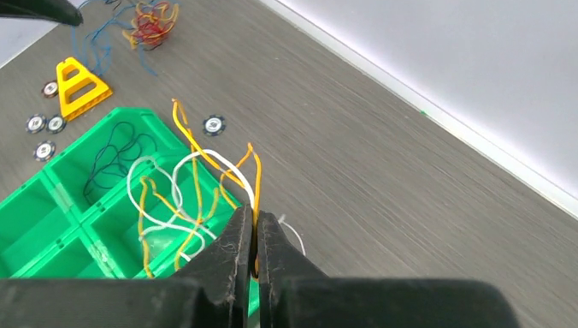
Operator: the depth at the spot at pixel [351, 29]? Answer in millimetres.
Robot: 638
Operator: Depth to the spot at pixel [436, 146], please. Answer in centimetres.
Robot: 56.9
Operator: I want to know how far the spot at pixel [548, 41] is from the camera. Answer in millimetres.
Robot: 414
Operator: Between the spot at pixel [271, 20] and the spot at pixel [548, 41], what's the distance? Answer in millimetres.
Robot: 443
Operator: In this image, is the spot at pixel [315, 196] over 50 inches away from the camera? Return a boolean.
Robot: False
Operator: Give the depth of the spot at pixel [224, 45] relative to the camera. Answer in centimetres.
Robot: 68.5
